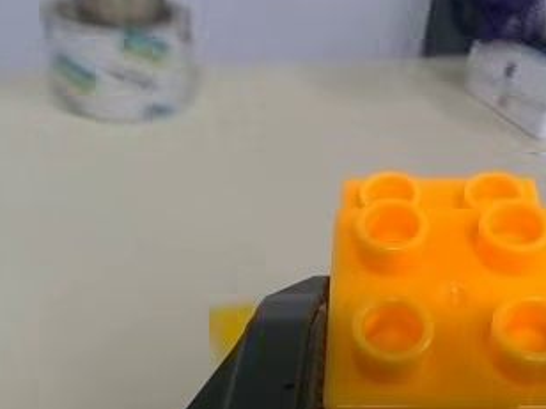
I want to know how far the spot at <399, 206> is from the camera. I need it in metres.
About 0.089 metres
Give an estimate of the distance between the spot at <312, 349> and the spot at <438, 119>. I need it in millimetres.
About 455 millimetres
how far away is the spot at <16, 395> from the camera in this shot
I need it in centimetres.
About 27.0 centimetres
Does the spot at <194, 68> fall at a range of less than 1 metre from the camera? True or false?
True
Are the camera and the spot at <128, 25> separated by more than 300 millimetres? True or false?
True
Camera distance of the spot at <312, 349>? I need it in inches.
About 3.0 inches
